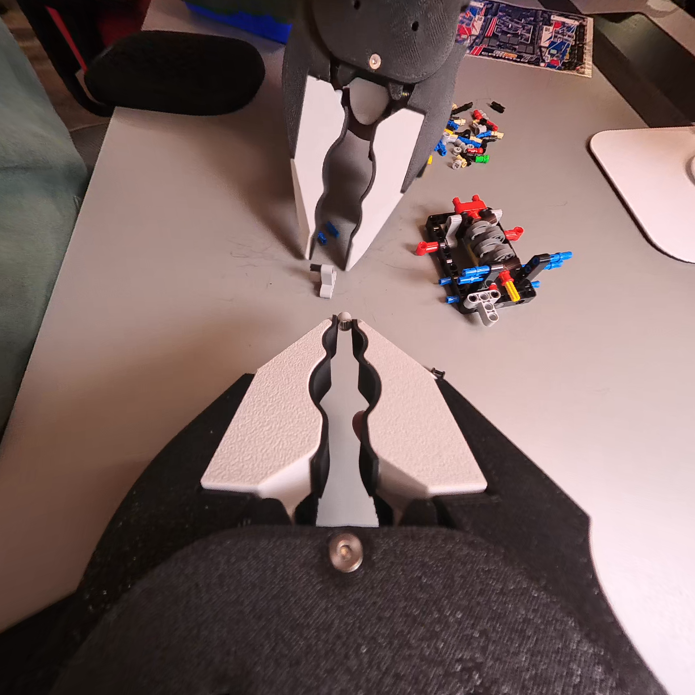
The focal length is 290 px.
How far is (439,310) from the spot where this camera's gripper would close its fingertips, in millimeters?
91

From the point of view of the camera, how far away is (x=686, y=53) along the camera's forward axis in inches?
14.61

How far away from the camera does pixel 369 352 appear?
0.108 meters

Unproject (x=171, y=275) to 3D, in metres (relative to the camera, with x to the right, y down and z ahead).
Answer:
(-0.134, -0.055, 0.223)

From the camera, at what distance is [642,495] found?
16.4cm

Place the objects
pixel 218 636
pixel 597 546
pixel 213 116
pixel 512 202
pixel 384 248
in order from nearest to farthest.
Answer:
pixel 218 636 → pixel 597 546 → pixel 384 248 → pixel 512 202 → pixel 213 116

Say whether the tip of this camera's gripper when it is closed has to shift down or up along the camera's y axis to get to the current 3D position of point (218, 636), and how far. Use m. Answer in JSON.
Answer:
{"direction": "down", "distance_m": 0.055}

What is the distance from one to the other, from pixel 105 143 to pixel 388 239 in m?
0.295

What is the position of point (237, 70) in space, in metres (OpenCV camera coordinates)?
(-0.118, -0.296, 0.312)

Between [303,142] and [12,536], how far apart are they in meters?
0.269

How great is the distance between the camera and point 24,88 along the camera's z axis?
209 millimetres

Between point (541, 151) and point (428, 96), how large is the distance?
7.89 inches

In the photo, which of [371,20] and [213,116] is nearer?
[371,20]

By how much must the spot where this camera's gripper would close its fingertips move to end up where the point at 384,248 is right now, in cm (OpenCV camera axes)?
(3.0, -6.5, 8.3)

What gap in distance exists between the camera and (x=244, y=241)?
0.238m

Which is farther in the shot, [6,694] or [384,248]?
[384,248]

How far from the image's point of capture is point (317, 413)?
0.267 ft

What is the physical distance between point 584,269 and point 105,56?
1.700ft

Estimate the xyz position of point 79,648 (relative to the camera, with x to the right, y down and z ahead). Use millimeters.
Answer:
(-39, 43, 42)

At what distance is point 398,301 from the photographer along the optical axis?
215mm

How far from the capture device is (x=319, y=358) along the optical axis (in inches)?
4.07

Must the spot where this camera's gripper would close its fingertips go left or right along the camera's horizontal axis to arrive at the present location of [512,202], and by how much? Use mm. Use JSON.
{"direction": "right", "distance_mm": 146}

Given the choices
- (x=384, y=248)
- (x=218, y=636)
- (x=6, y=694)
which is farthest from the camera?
(x=384, y=248)

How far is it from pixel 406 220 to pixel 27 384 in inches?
11.53

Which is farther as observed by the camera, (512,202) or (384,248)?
(512,202)

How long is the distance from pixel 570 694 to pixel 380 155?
0.213 metres

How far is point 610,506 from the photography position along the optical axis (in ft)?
0.530
